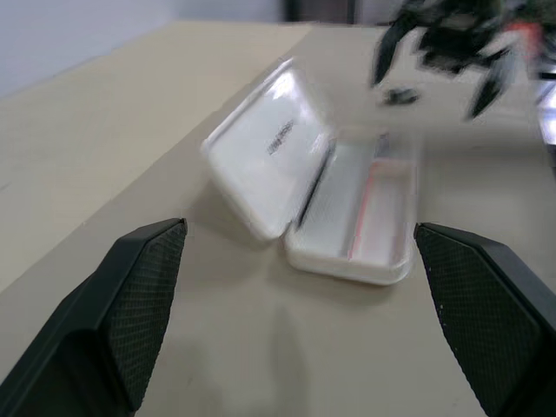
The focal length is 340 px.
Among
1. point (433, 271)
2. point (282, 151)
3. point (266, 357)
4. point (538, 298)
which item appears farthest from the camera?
point (282, 151)

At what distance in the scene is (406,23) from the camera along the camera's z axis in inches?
11.38

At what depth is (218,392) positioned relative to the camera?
0.18 m

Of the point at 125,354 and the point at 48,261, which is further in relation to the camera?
the point at 48,261

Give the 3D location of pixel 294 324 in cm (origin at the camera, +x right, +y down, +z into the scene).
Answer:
(1.0, 7.2, 21.7)

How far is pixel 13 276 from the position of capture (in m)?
0.26

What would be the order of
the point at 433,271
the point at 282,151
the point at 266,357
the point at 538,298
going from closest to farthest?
the point at 538,298
the point at 433,271
the point at 266,357
the point at 282,151

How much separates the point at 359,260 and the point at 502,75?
0.611 feet

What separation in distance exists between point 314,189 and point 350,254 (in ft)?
0.26

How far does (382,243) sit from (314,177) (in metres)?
0.09

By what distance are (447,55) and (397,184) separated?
121 mm

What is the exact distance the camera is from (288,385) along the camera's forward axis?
0.19 meters

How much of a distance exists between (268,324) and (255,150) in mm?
125

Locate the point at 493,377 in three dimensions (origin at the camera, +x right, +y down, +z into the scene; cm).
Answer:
(4.2, 3.3, 6.7)

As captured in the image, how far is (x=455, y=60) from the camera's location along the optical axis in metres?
0.30

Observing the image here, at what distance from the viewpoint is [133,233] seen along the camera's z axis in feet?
0.27

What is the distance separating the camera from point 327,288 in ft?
0.77

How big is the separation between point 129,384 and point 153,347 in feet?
0.04

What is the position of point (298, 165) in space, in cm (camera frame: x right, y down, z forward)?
(1.8, -3.9, 30.1)

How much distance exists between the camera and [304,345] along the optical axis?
0.21 metres

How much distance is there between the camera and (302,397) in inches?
7.20

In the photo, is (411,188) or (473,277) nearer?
(473,277)

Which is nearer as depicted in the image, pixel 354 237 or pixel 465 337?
pixel 465 337
